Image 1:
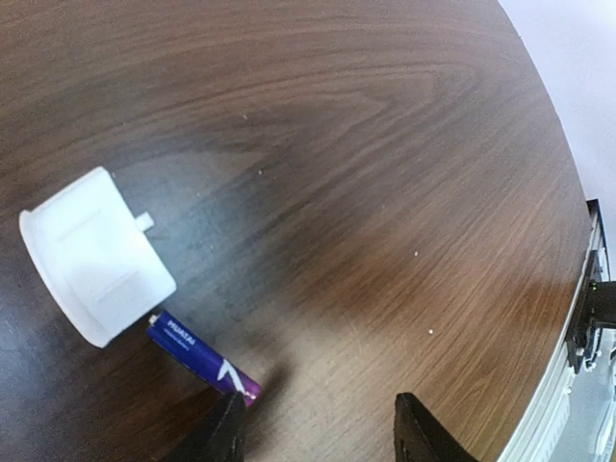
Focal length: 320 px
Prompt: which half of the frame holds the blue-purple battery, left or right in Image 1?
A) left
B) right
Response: A)

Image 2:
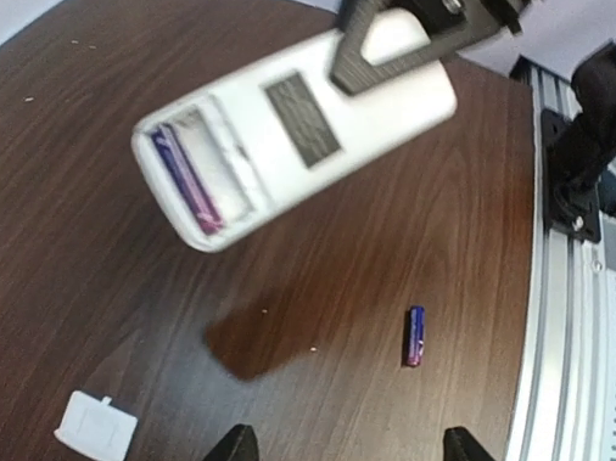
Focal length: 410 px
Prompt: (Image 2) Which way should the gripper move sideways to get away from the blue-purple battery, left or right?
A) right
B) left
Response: B)

